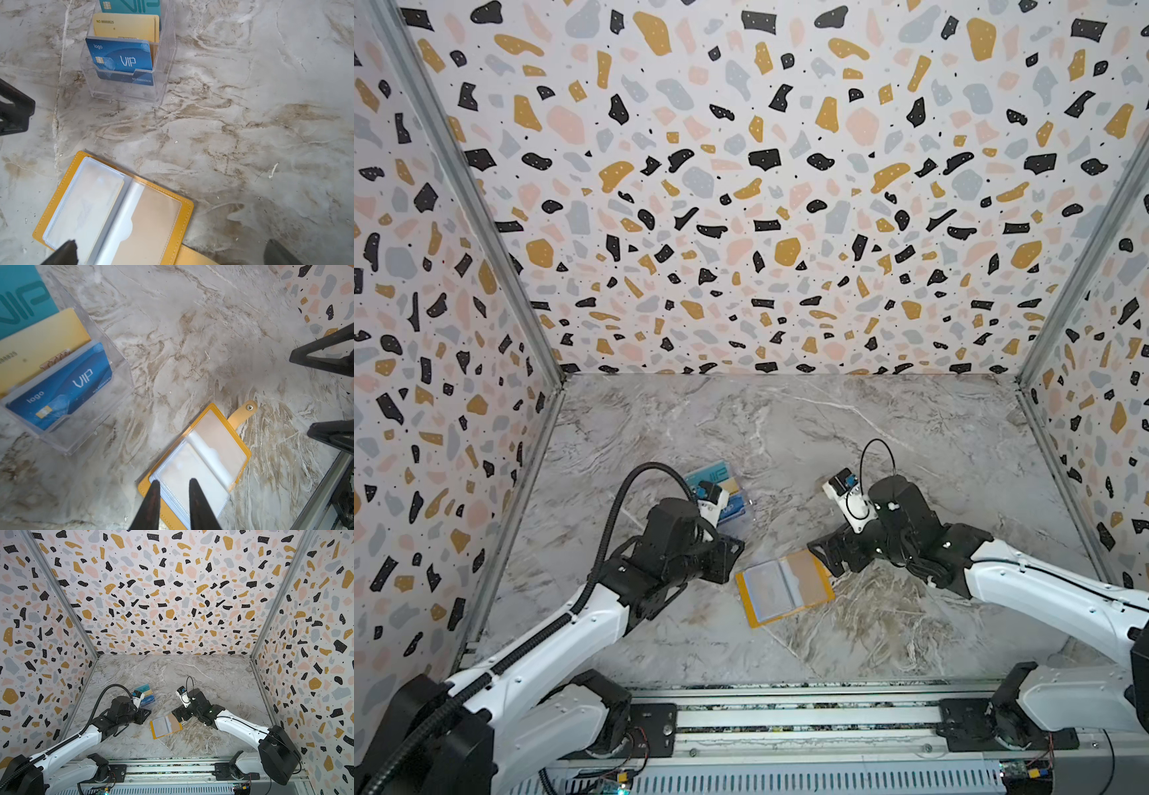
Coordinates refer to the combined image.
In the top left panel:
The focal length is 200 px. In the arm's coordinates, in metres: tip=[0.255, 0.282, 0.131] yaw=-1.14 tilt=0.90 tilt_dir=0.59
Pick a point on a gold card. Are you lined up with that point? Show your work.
Gold card: at (125, 27)
Spot straight below the gripper: (191, 240)
Error right in the image ≈ -0.065 m
Error up in the image ≈ 0.226 m
Image right, in the arm's axes = (cos(yaw), sin(yaw)) = (cos(-1.14), sin(-1.14)) = (0.418, -0.909)
Image up, in the arm's axes = (-sin(yaw), cos(yaw)) = (0.909, 0.418)
Move = error right * image right + error up * image up = -0.065 * (0.418, -0.909) + 0.226 * (0.909, 0.418) = (0.178, 0.154) m
New position = tip + move = (0.255, 0.282) + (0.178, 0.154) = (0.433, 0.436) m
Distance to move = sqrt(0.178^2 + 0.154^2) = 0.235 m
Lined up (within 0.02 m)? 0.235 >= 0.02, so no
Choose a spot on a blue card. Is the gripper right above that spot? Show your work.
Blue card: at (120, 58)
Spot straight below the gripper: (191, 240)
Error right in the image ≈ -0.076 m
Error up in the image ≈ 0.197 m
Image right, in the arm's axes = (cos(yaw), sin(yaw)) = (cos(-1.14), sin(-1.14)) = (0.418, -0.909)
Image up, in the arm's axes = (-sin(yaw), cos(yaw)) = (0.909, 0.418)
Move = error right * image right + error up * image up = -0.076 * (0.418, -0.909) + 0.197 * (0.909, 0.418) = (0.147, 0.151) m
New position = tip + move = (0.255, 0.282) + (0.147, 0.151) = (0.402, 0.433) m
Distance to move = sqrt(0.147^2 + 0.151^2) = 0.211 m
Lined up (within 0.02 m)? 0.211 >= 0.02, so no
